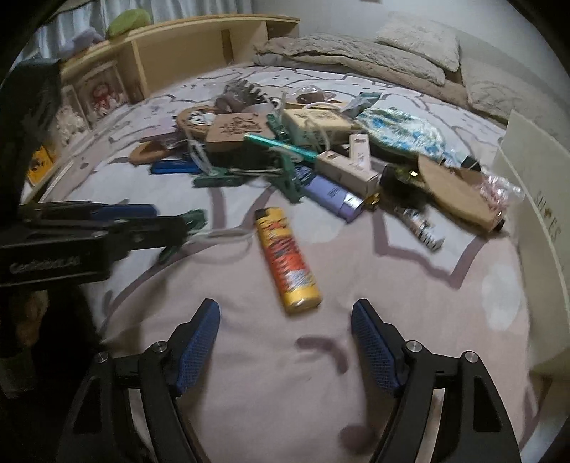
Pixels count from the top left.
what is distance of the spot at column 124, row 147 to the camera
292 mm

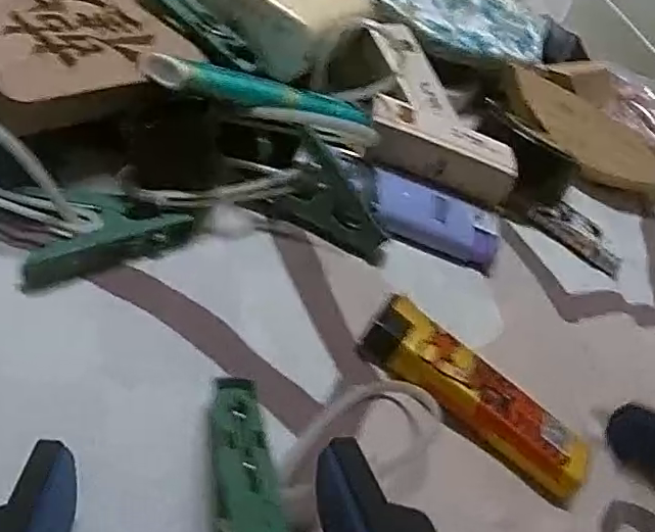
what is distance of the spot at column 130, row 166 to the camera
170 mm

